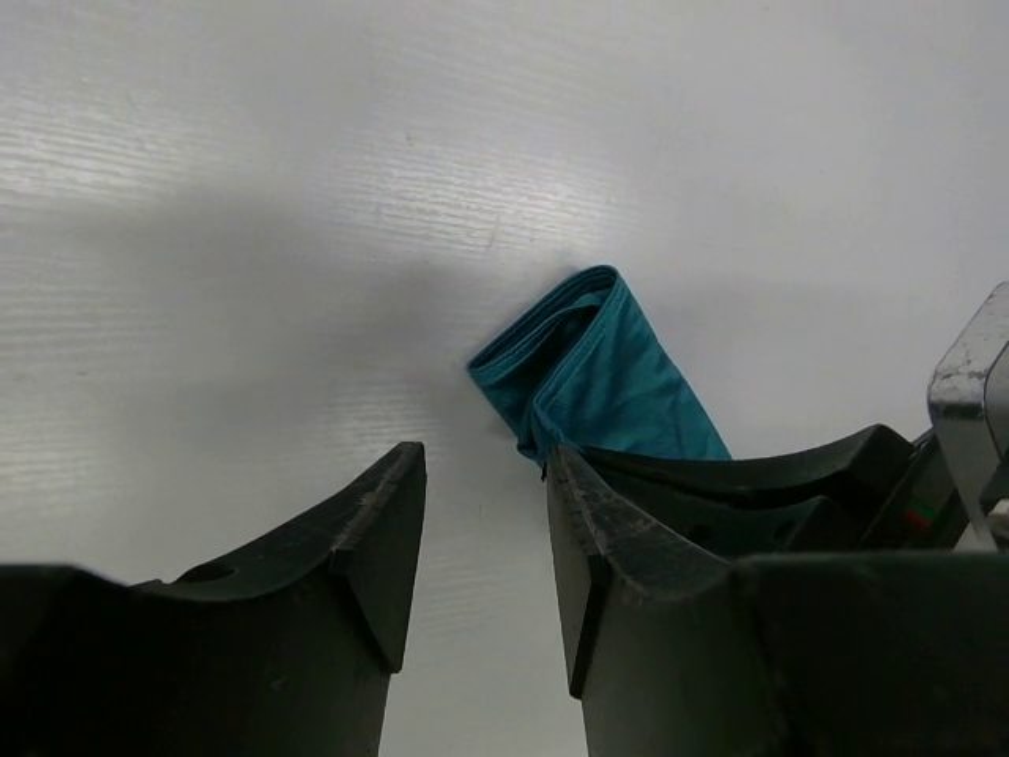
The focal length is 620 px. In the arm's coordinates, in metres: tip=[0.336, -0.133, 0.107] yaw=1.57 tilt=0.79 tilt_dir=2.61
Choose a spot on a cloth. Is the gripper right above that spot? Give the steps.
Cloth: pixel (579, 374)
Spot straight below the gripper: (376, 379)
Offset right in the picture ≈ 0.083 m
Offset up in the picture ≈ -0.005 m
Picture right, in the arm's axes = (cos(yaw), sin(yaw)) = (cos(1.57), sin(1.57)) = (0.001, 1.000)
Picture up, in the arm's axes = (-sin(yaw), cos(yaw)) = (-1.000, 0.001)
Move = offset right × picture right + offset up × picture up = 0.083 × (0.001, 1.000) + (-0.005) × (-1.000, 0.001) = (0.005, 0.083) m
New position = tip + move = (0.336, -0.133) + (0.005, 0.083) = (0.341, -0.050) m
Distance to move = √(0.005² + 0.083²) = 0.083 m
Lined up (within 0.02 m)? 0.083 ≥ 0.02, so no
